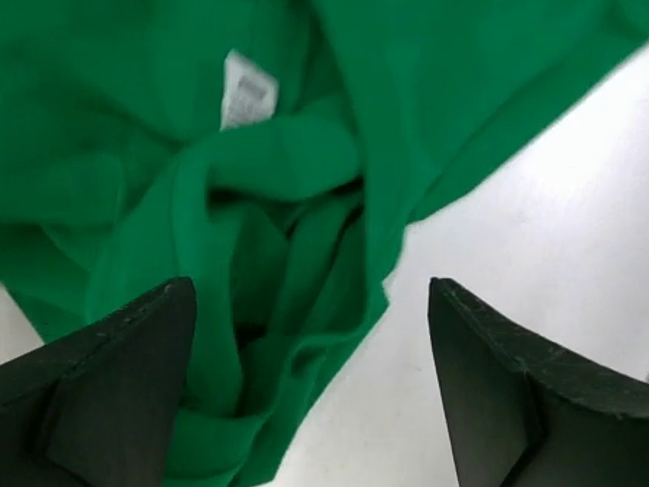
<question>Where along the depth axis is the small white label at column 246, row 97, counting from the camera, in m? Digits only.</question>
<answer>0.234</answer>
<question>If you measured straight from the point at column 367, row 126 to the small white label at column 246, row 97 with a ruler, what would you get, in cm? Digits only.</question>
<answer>5.5</answer>
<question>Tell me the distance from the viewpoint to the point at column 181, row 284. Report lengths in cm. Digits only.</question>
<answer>14.2</answer>
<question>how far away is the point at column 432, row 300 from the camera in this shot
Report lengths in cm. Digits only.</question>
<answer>14.4</answer>
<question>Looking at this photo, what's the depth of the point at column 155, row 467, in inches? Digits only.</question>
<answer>4.7</answer>
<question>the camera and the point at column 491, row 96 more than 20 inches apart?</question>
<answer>No</answer>
